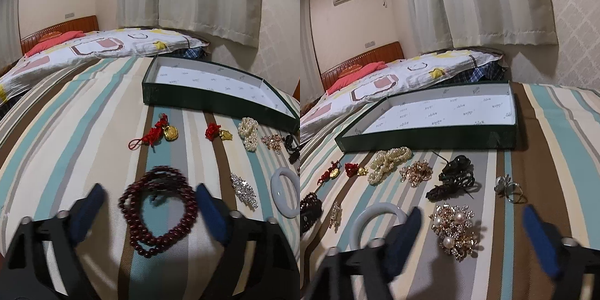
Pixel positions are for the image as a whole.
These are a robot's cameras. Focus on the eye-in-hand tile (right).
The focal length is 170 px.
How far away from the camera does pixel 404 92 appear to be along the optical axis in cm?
42.0

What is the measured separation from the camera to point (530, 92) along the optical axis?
339mm

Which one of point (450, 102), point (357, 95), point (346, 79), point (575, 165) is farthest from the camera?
point (346, 79)

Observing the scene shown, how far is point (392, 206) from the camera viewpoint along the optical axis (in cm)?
16.2

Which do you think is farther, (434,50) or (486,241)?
(434,50)

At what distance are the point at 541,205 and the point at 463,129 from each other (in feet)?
0.40

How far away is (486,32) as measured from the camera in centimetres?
81.9

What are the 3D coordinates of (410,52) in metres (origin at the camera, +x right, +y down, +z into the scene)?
(-0.642, -1.508, 2.229)

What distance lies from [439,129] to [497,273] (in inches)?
6.54

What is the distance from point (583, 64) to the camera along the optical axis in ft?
1.74

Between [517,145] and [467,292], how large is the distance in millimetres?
174

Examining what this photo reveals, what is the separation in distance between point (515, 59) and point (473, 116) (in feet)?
2.79

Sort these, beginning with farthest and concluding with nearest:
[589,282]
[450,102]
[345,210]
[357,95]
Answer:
[357,95]
[450,102]
[345,210]
[589,282]

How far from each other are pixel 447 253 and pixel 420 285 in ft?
0.11

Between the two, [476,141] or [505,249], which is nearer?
[505,249]

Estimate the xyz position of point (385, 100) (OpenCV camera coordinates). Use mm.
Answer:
(-184, -141, 433)

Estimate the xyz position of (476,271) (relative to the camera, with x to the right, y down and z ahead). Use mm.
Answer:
(16, 87, 96)

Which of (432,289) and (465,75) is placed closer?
(432,289)

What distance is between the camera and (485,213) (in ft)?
0.45

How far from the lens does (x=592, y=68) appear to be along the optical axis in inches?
19.53

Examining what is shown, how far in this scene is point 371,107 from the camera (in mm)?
389

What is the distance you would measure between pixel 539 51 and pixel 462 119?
0.79m

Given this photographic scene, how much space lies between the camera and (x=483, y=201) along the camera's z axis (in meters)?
0.15
